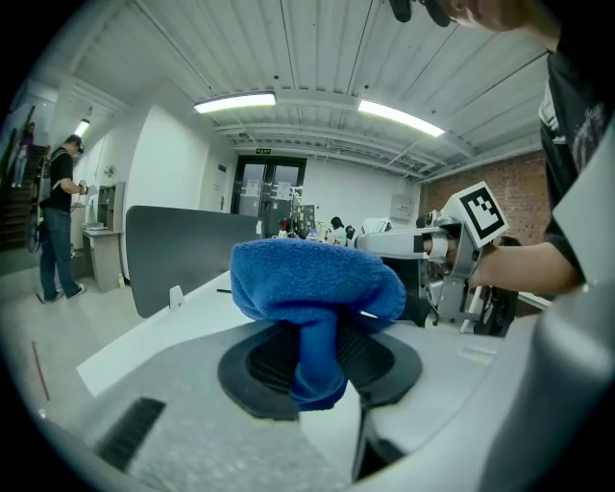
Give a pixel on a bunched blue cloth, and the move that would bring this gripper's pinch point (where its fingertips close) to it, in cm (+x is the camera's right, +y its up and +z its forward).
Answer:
(317,280), offset (-0.5, 3.5, -3.8)

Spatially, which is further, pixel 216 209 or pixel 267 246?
pixel 216 209

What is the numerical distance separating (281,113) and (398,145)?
230.1cm

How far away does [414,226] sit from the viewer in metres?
3.515

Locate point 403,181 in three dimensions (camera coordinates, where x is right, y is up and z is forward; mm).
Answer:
(2500, 1722, 3396)

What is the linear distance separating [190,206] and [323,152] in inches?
119.25

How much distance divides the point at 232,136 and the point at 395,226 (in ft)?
15.574

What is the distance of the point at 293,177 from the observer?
3629 mm

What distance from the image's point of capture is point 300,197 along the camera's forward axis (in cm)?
361.3

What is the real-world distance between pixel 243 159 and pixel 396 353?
4649 mm

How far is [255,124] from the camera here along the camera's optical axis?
2.205 m

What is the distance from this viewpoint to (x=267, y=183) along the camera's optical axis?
3.655 metres

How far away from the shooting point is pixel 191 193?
84.89 inches

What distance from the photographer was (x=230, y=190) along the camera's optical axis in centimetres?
345.4

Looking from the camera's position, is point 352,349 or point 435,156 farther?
point 435,156

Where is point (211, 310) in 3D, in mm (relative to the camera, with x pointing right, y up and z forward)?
(-264, -178, 325)

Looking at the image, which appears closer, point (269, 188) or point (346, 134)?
point (346, 134)

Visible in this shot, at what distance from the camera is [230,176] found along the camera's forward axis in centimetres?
331.0
